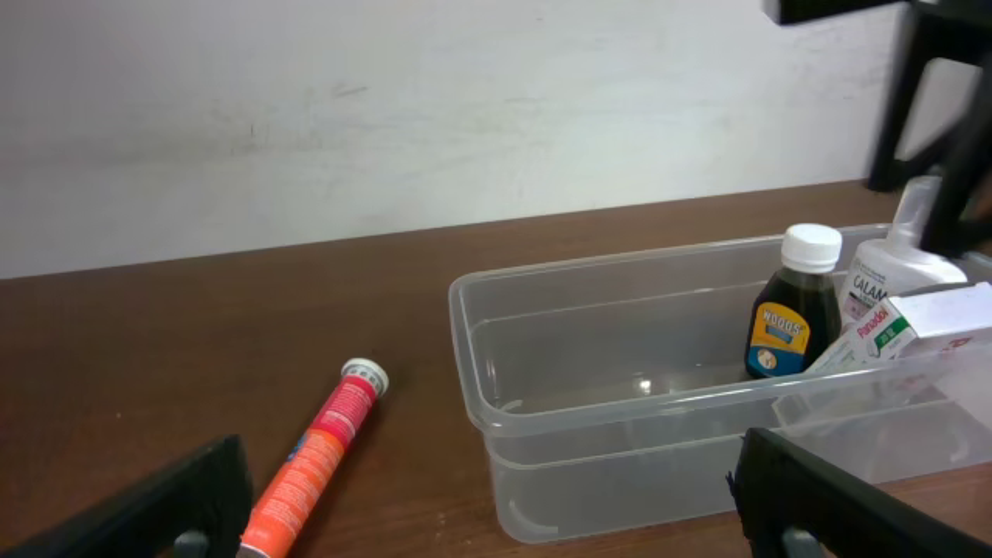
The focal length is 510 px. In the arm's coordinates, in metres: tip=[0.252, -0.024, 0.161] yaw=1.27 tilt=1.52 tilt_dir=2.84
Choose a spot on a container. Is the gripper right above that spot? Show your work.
Container: at (580, 312)
Spot straight below the gripper: below the image
Error right in the image ~ 0.050 m
Error up in the image ~ 0.218 m
Image right, in the arm's axes = (cos(yaw), sin(yaw)) = (cos(1.27), sin(1.27)) = (0.296, 0.955)
Image up, in the arm's axes = (-sin(yaw), cos(yaw)) = (-0.955, 0.296)
Move = error right * image right + error up * image up = 0.050 * (0.296, 0.955) + 0.218 * (-0.955, 0.296) = (-0.193, 0.112) m
Goal = tip + move = (0.252, -0.024) + (-0.193, 0.112) = (0.059, 0.088) m
Distance to move = sqrt((-0.193)**2 + 0.112**2) = 0.223 m
Lined up (within 0.02 m)? 0.223 >= 0.02, so no
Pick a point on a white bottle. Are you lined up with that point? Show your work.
White bottle: at (893, 268)
Spot straight below the gripper: below the image
Error right in the image ~ 0.237 m
Error up in the image ~ 0.203 m
Image right, in the arm's axes = (cos(yaw), sin(yaw)) = (cos(1.27), sin(1.27)) = (0.296, 0.955)
Image up, in the arm's axes = (-sin(yaw), cos(yaw)) = (-0.955, 0.296)
Move = error right * image right + error up * image up = 0.237 * (0.296, 0.955) + 0.203 * (-0.955, 0.296) = (-0.124, 0.286) m
Goal = tip + move = (0.252, -0.024) + (-0.124, 0.286) = (0.128, 0.262) m
Distance to move = sqrt((-0.124)**2 + 0.286**2) = 0.312 m
Lined up (within 0.02 m)? 0.312 >= 0.02, so no
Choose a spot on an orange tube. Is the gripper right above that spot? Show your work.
Orange tube: at (281, 512)
Spot straight below the gripper: below the image
Error right in the image ~ -0.119 m
Error up in the image ~ 0.101 m
Image right, in the arm's axes = (cos(yaw), sin(yaw)) = (cos(1.27), sin(1.27)) = (0.296, 0.955)
Image up, in the arm's axes = (-sin(yaw), cos(yaw)) = (-0.955, 0.296)
Move = error right * image right + error up * image up = -0.119 * (0.296, 0.955) + 0.101 * (-0.955, 0.296) = (-0.132, -0.084) m
Goal = tip + move = (0.252, -0.024) + (-0.132, -0.084) = (0.120, -0.108) m
Distance to move = sqrt((-0.132)**2 + (-0.084)**2) = 0.156 m
Lined up (within 0.02 m)? 0.156 >= 0.02, so no
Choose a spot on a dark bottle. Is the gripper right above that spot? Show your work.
Dark bottle: at (794, 330)
Spot straight below the gripper: below the image
Error right in the image ~ 0.183 m
Error up in the image ~ 0.197 m
Image right, in the arm's axes = (cos(yaw), sin(yaw)) = (cos(1.27), sin(1.27)) = (0.296, 0.955)
Image up, in the arm's axes = (-sin(yaw), cos(yaw)) = (-0.955, 0.296)
Move = error right * image right + error up * image up = 0.183 * (0.296, 0.955) + 0.197 * (-0.955, 0.296) = (-0.134, 0.233) m
Goal = tip + move = (0.252, -0.024) + (-0.134, 0.233) = (0.118, 0.209) m
Distance to move = sqrt((-0.134)**2 + 0.233**2) = 0.269 m
Lined up (within 0.02 m)? 0.269 >= 0.02, so no
